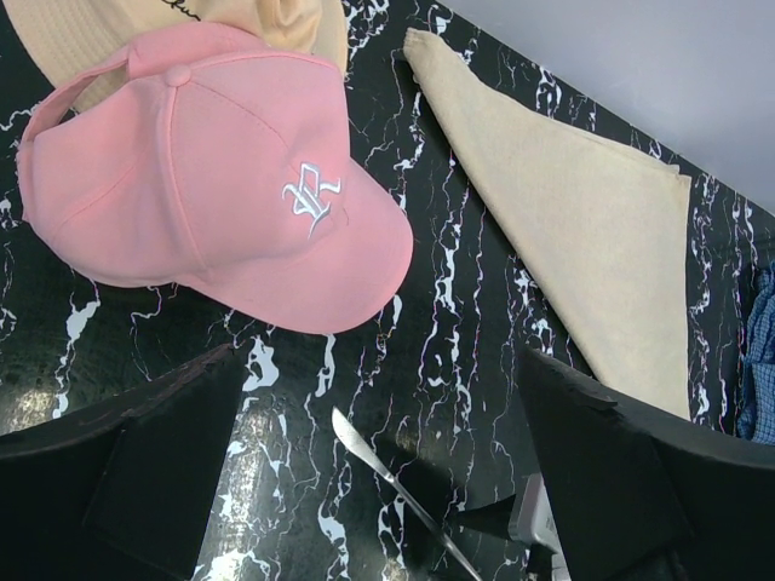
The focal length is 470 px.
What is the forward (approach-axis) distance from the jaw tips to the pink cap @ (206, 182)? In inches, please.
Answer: 5.2
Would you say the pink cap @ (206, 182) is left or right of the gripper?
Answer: left
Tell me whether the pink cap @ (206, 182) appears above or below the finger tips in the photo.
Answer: above
